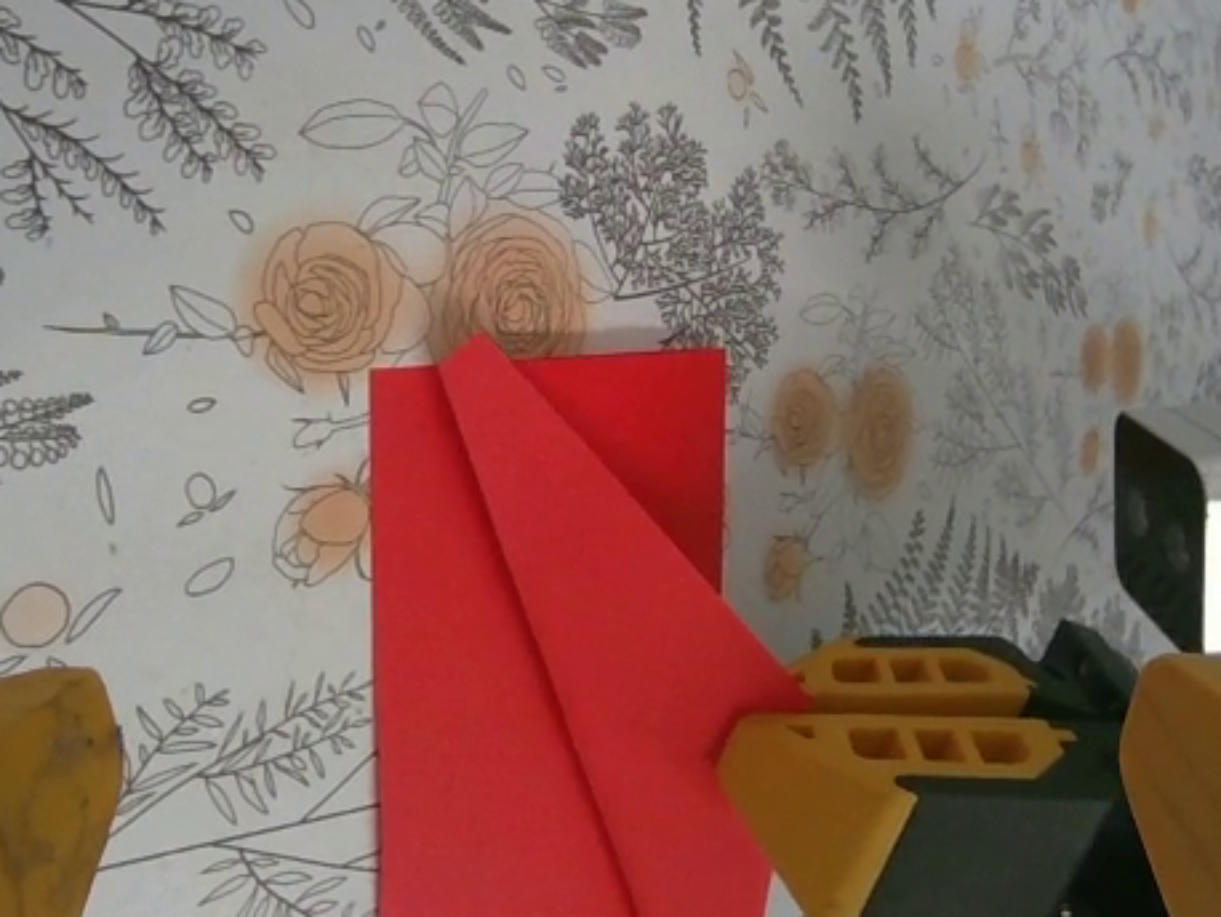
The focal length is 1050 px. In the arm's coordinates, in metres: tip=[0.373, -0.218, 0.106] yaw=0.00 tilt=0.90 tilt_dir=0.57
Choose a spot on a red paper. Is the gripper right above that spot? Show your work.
Red paper: at (569, 675)
Going straight down, the gripper lands at: (162, 555)
Offset right in the image ≈ 0.077 m
Offset up in the image ≈ -0.036 m
Image right, in the arm's axes = (cos(yaw), sin(yaw)) = (cos(0.00), sin(0.00)) = (1.000, 0.000)
Image up, in the arm's axes = (-sin(yaw), cos(yaw)) = (0.000, 1.000)
Move = offset right × image right + offset up × image up = 0.077 × (1.000, 0.000) + (-0.036) × (0.000, 1.000) = (0.077, -0.036) m
New position = tip + move = (0.373, -0.218) + (0.077, -0.036) = (0.450, -0.254) m
Length of the move = √(0.077² + (-0.036)²) = 0.085 m
Lined up (within 0.02 m)? 0.085 ≥ 0.02, so no
